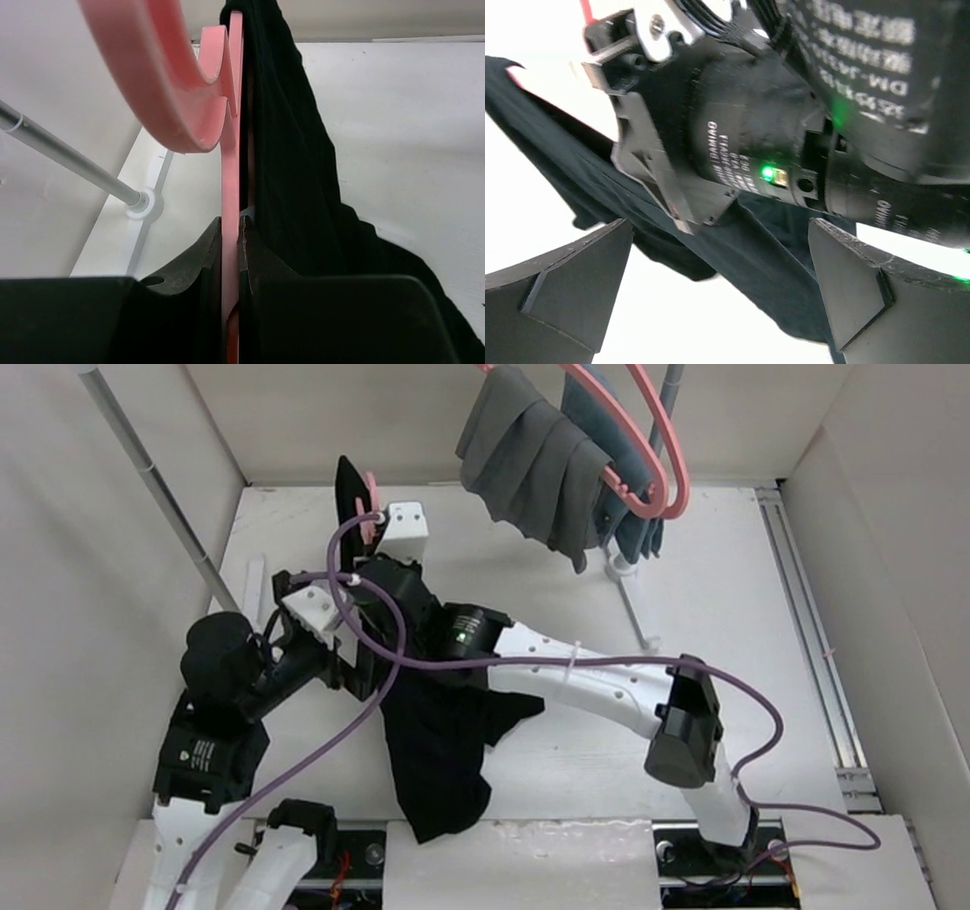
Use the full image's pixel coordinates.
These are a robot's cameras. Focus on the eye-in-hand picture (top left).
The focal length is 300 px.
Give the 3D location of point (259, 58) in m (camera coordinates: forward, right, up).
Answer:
(0.177, 0.009, 0.075)

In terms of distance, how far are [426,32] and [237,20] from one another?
1.620ft

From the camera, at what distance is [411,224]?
381 millimetres

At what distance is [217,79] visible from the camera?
110 millimetres

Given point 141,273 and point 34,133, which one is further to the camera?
point 141,273

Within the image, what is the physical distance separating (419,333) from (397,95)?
511 millimetres

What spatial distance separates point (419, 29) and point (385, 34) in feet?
0.168

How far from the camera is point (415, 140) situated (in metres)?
0.426

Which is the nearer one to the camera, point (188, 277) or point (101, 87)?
point (188, 277)

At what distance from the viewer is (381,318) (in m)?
0.031

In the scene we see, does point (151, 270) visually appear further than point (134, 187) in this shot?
No

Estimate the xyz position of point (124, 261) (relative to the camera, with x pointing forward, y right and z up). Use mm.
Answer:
(458, -183, -119)

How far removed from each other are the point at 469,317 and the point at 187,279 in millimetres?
385

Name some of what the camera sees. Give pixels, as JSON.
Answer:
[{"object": "t-shirt", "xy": [295, 166]}]

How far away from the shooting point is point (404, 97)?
45.9cm

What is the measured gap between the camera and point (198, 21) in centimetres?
62.6

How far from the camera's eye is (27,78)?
39.6 centimetres

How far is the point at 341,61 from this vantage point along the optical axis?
0.522m
